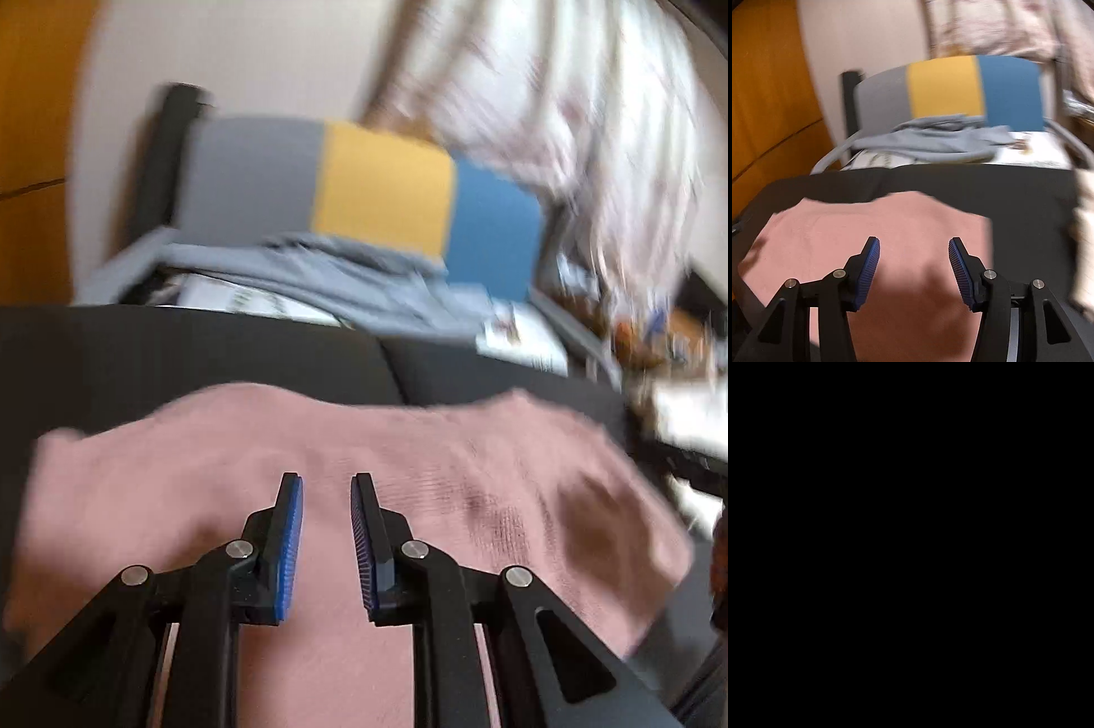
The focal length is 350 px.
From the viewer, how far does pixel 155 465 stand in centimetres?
17.2

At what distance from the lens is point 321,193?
845mm

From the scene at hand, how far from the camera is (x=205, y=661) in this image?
3.7 centimetres

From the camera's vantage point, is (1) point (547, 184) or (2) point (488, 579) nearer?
(2) point (488, 579)

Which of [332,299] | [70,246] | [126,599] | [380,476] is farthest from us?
[70,246]

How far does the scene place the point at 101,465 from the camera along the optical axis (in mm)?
158

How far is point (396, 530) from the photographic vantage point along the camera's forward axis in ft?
0.287

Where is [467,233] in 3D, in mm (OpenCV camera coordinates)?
(324, -399, 979)

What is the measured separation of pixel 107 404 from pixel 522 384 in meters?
0.484

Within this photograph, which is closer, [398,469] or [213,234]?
[398,469]

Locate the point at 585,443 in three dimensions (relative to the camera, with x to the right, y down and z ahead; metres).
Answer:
(0.230, 0.075, 0.294)

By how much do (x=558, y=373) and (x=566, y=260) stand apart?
3.494 feet

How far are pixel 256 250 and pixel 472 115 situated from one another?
34.33 inches

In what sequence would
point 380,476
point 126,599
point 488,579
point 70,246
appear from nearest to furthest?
1. point 126,599
2. point 488,579
3. point 380,476
4. point 70,246

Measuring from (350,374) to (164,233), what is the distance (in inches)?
27.17

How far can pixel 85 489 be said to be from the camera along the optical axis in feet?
0.465

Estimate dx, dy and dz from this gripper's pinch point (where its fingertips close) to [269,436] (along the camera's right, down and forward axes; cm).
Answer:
(-4.5, 0.2, 8.5)

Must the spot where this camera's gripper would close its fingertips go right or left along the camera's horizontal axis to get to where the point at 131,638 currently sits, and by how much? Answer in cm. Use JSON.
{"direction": "left", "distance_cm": 2.8}

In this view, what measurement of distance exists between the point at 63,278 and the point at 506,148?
170.2cm

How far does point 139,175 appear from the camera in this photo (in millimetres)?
770

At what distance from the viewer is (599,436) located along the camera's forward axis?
1.024 feet

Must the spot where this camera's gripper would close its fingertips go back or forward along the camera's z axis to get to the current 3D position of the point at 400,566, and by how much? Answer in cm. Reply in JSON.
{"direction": "back", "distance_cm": 5.4}

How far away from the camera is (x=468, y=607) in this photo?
5.5 centimetres

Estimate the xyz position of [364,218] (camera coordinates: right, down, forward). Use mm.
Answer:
(8, -400, 889)

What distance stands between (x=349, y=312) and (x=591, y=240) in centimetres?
122.5

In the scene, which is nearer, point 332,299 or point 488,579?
point 488,579

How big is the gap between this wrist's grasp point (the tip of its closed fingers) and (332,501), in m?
0.061
